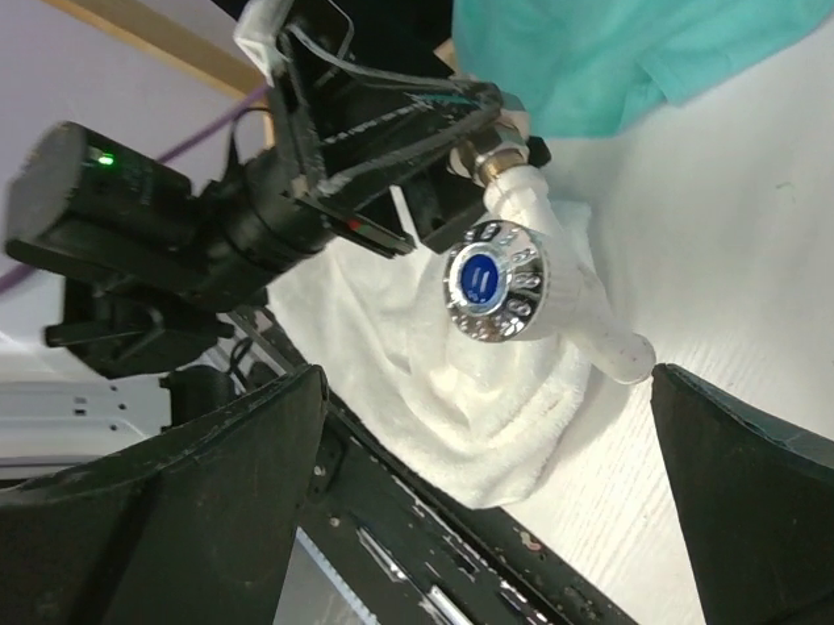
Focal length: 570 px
Compute the distance from the fingertips to the white spout near column 596, row 326. Give it in inches. Leave out the unit. 2.5
